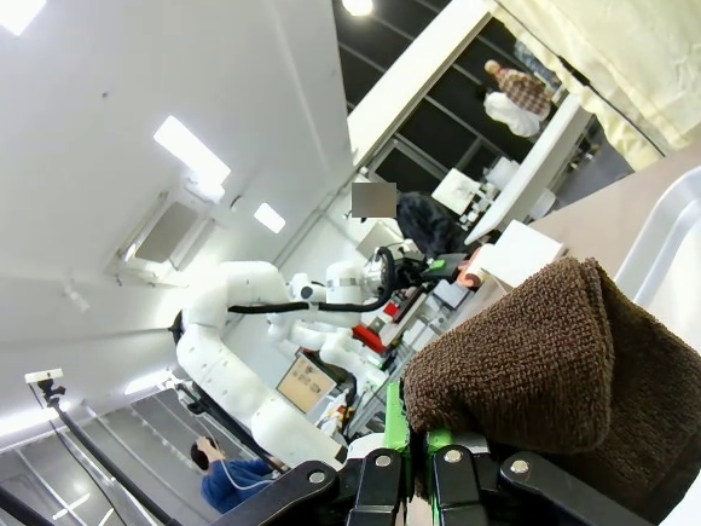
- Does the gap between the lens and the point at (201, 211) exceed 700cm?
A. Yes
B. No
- B
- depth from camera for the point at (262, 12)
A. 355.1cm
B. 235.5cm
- B
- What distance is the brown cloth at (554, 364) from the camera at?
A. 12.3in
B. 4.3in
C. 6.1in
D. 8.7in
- B
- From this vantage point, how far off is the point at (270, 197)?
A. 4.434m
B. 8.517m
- A
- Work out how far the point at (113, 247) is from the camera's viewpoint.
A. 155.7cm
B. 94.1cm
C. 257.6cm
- C
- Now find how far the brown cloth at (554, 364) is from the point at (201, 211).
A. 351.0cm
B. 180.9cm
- A
